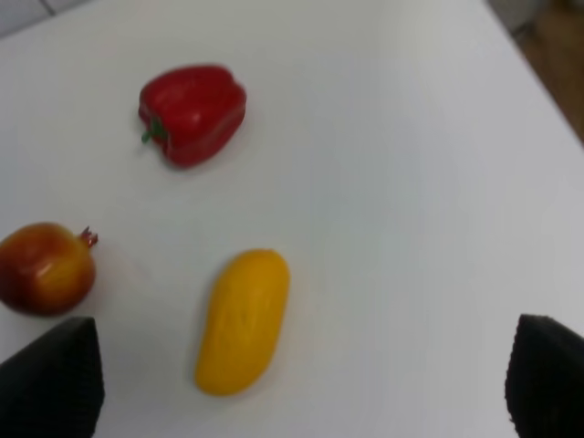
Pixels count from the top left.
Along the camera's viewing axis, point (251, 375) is 40.9 centimeters out.
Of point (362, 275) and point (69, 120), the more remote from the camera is point (69, 120).
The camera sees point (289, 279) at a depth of 45.8 centimeters.
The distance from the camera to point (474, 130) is 47.2 centimeters.
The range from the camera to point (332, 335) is 44.0 centimeters.
